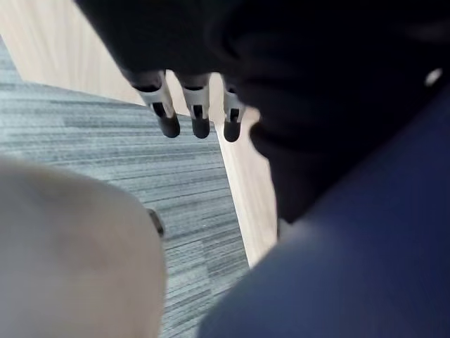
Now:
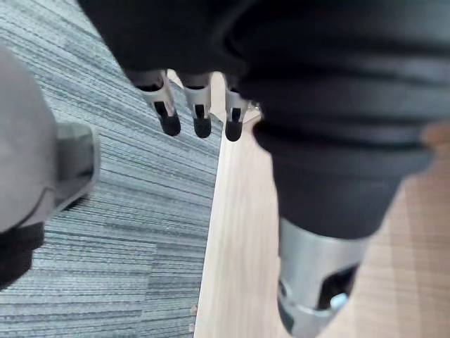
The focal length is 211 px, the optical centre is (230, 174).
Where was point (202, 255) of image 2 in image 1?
[239, 234]
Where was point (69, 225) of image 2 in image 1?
hidden
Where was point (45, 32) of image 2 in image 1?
[46, 120]
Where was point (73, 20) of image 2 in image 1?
[59, 97]
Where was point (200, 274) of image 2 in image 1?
[242, 248]
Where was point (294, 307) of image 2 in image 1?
moved
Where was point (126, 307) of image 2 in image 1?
[199, 290]
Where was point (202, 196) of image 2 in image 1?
[220, 189]
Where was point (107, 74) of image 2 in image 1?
[105, 128]
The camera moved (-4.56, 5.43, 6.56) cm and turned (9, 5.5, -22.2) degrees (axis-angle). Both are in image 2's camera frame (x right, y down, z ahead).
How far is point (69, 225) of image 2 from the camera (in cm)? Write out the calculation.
In image 1: hidden, so can't triangulate
Depth ≈ 33.5 cm
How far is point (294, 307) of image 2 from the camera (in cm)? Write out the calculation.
In image 1: it moved, so can't triangulate
Depth ≈ 6.2 cm
